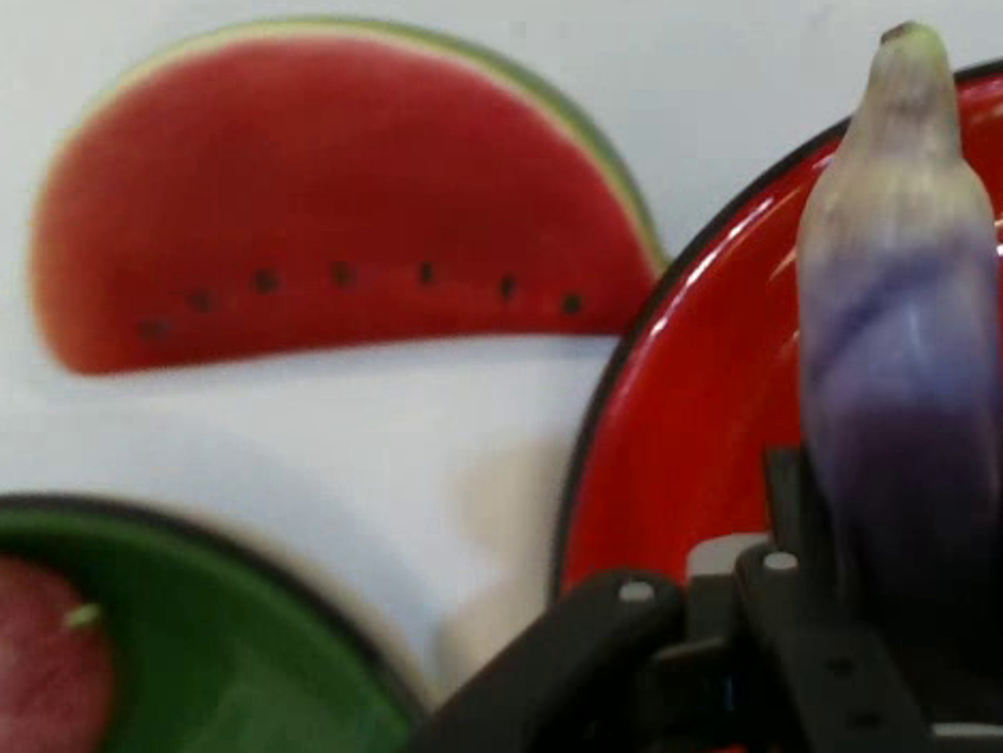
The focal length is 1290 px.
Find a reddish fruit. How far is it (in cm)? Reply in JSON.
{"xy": [31, 679], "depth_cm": 26.9}
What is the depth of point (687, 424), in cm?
28.9
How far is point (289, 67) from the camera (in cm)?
27.5
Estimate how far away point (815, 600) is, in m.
0.127
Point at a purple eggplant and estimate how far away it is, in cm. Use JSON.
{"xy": [903, 360], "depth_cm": 14.8}
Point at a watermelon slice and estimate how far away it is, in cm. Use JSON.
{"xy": [330, 234], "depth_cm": 29.3}
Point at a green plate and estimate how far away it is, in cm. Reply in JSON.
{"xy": [193, 724], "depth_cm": 29.6}
